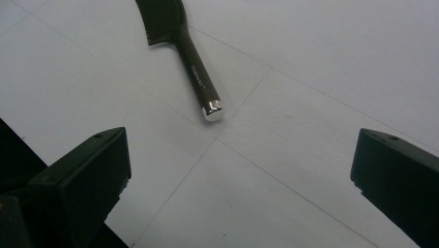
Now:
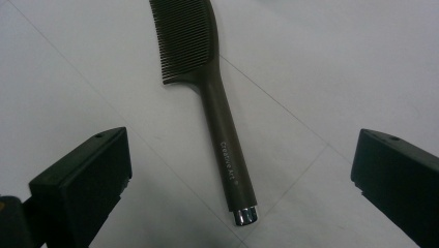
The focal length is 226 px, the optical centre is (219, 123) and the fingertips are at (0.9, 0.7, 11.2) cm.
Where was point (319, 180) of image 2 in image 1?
[268, 89]
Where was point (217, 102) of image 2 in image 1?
[187, 47]
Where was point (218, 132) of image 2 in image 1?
[189, 62]
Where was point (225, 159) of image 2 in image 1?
[195, 75]
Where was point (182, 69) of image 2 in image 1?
[162, 35]
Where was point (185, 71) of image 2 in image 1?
[164, 35]
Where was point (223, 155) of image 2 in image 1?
[193, 73]
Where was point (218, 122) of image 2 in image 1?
[188, 57]
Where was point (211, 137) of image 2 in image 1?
[185, 70]
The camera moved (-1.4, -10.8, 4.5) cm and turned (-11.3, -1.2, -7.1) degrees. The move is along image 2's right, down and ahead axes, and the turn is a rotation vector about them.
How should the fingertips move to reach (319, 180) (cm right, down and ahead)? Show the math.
In image 1: (268, 89)
Lens distortion: small
Without the rotation = (268, 89) rotated by (11.3, 1.2, 7.1) degrees = (282, 48)
Parallax in y = 48 − 180 = -132 px
Pixels from centre = 48 − 123 = -75 px
Depth = (focal length × move down − pixels from centre × move ahead) / parallax = (226 × (-10.8) − (-75) × 4.5) / (-132) = (-2440.8 − (-337.5)) / (-132) = -2103.3 / (-132) = 15.9 cm
Right of the camera = (x − centre x) × depth / focal length = (319 − 219) × 15.9 / 226 = 7.0 cm
Down from the camera = (y − centre y) × depth / focal length = (180 − 123) × 15.9 / 226 = 4.0 cm
Offset = (right, down, depth) − fingertips = (7.0, 4.0, 15.9) − (0.9, 0.7, 11.2) = (6.1, 3.3, 4.7) cm
Is that point where the fingertips would close? no
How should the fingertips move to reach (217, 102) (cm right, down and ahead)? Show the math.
In image 1: (187, 47)
Lens distortion: small
Without the rotation = (187, 47) rotated by (11.3, 1.2, 7.1) degrees = (202, -10)
Parallax in y = -10 − 102 = -112 px
Pixels from centre = -10 − 123 = -133 px
Depth = (focal length × move down − pixels from centre × move ahead) / parallax = (226 × (-10.8) − (-133) × 4.5) / (-112) = (-2440.8 − (-598.5)) / (-112) = -1842.3 / (-112) = 16.4 cm
Right of the camera = (x − centre x) × depth / focal length = (217 − 219) × 16.4 / 226 = -0.1 cm
Down from the camera = (y − centre y) × depth / focal length = (102 − 123) × 16.4 / 226 = -1.5 cm
Offset = (right, down, depth) − fingertips = (-0.1, -1.5, 16.4) − (0.9, 0.7, 11.2) = (-1.0, -2.2, 5.2) cm
Is that point where the fingertips would close? no
